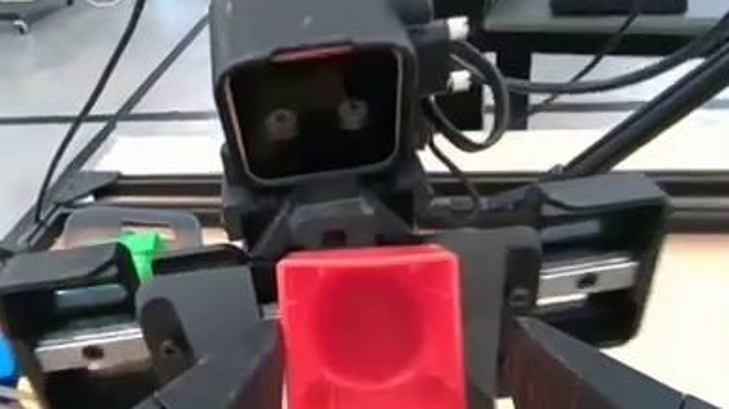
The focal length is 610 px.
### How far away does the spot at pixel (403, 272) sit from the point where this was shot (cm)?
Approximately 10.5 cm.

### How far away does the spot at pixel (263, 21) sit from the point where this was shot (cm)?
Approximately 15.1 cm.

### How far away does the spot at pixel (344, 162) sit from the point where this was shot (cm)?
Approximately 17.4 cm.

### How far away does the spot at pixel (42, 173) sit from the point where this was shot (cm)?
Approximately 242.9 cm.

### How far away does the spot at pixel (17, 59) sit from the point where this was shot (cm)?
Approximately 346.6 cm.

